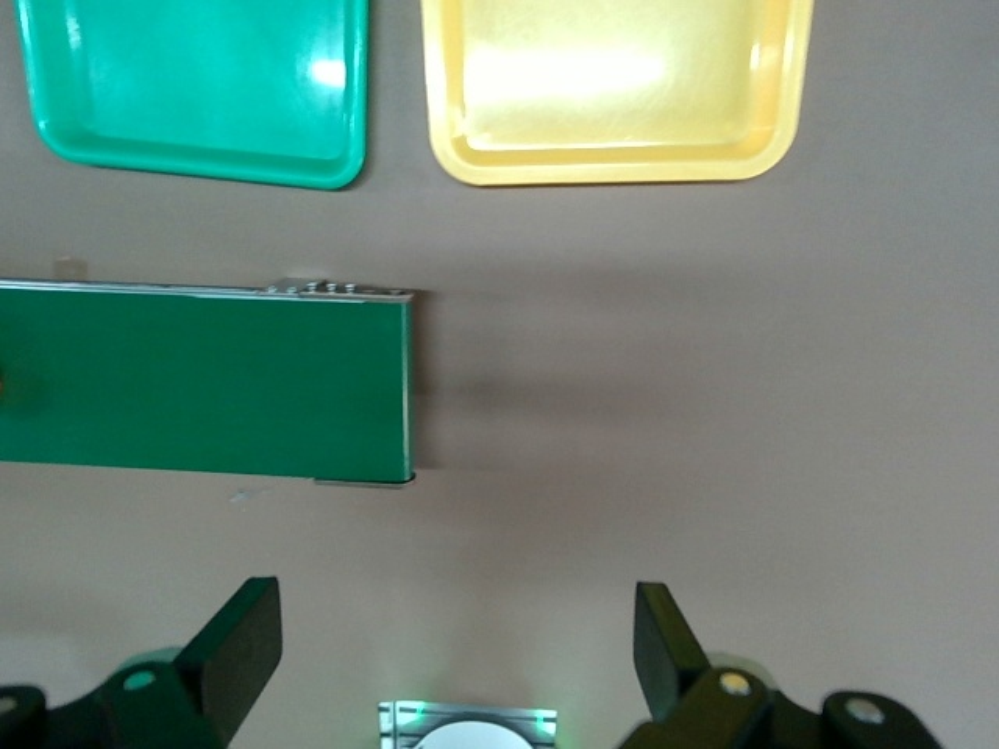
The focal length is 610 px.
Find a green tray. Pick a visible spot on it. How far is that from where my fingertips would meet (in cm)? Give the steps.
Where the fingertips would meet: at (463, 597), depth ~ 16.4 cm
Green tray: at (230, 89), depth ~ 46.3 cm
Forward = object depth - fingertip depth = 46.3 - 16.4 = 29.9 cm
Right of the fingertips ~ -20.1 cm
Down from the fingertips ~ -28.2 cm
Straight-line distance = sqrt(forward**2 + right**2 + down**2) = sqrt(29.9**2 + (-20.1)**2 + (-28.2)**2) = 45.8 cm
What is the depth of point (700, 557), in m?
0.587
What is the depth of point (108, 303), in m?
0.452
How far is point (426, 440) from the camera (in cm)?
55.8
